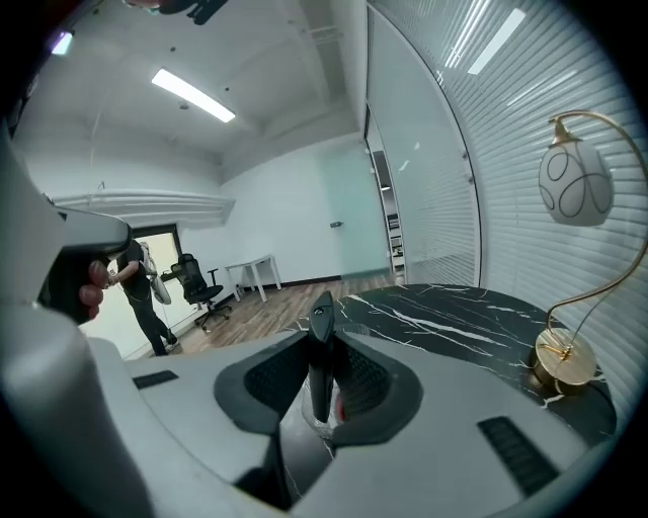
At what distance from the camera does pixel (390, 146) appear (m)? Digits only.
1.143
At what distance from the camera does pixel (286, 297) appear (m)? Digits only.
2.553
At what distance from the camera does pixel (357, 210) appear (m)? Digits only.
2.394
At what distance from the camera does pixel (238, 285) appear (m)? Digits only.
3.247
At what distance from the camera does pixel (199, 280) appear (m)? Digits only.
2.204
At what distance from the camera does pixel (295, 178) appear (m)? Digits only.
2.480
